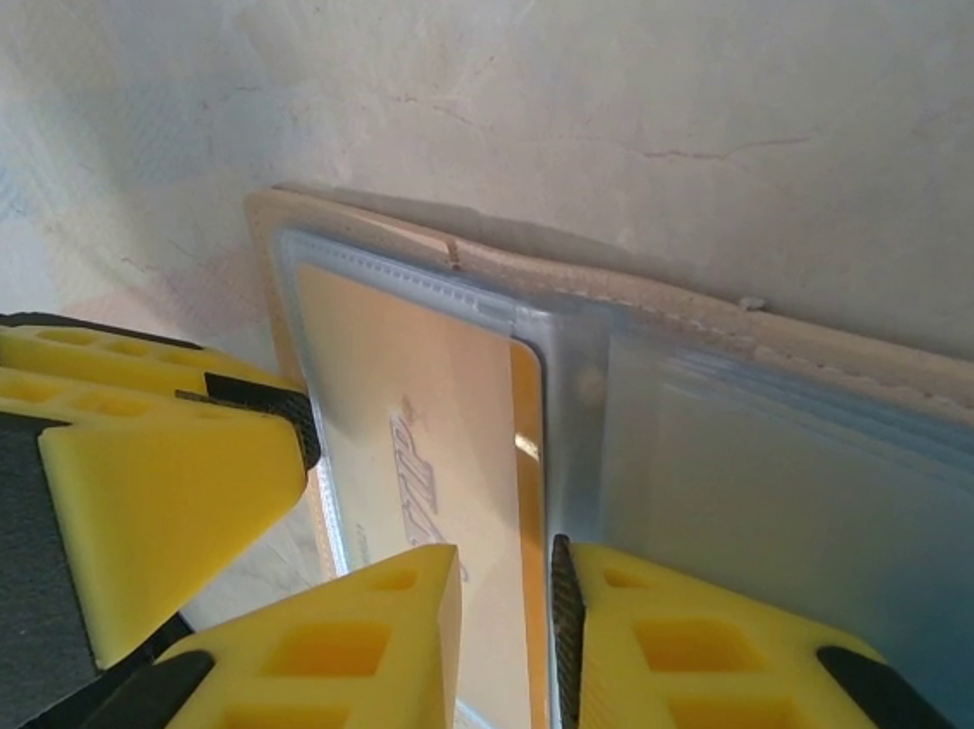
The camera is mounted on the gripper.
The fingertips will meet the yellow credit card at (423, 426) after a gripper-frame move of 1.4 centimeters left, 1.0 centimeters up and 2.2 centimeters forward.
